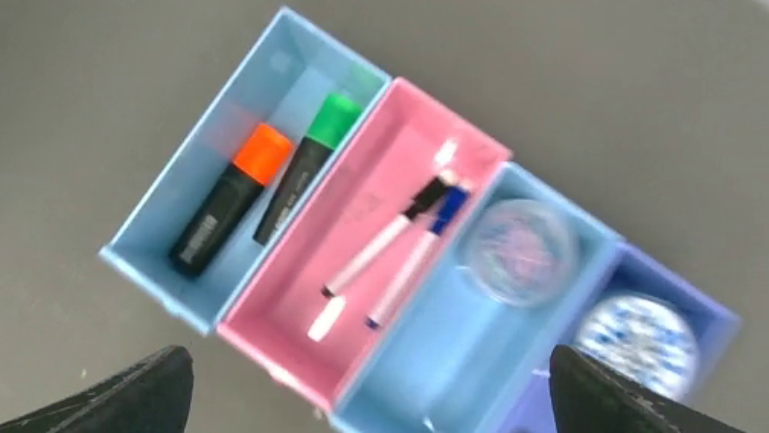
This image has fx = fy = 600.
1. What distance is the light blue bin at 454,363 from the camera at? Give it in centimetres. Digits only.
38.1
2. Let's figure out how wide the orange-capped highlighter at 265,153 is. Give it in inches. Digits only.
1.0
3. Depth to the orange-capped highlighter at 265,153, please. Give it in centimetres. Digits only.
37.1
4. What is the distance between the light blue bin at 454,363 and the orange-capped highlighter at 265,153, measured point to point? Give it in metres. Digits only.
0.178
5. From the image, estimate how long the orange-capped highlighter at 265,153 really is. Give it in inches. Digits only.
4.2
